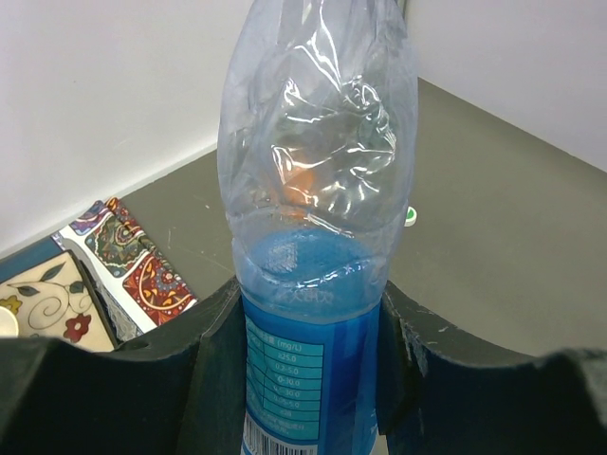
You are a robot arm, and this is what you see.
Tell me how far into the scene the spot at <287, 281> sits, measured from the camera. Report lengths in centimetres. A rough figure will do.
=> 9 centimetres.
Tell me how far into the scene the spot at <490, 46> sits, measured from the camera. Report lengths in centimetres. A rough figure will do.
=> 69 centimetres.
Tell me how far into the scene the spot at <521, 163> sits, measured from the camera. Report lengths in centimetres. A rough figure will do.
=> 63 centimetres.
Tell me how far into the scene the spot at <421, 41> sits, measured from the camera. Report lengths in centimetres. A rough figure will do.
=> 81 centimetres.
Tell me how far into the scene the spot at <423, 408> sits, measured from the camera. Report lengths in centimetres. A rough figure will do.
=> 7 centimetres.
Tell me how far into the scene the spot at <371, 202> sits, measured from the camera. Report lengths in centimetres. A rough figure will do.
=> 9 centimetres.
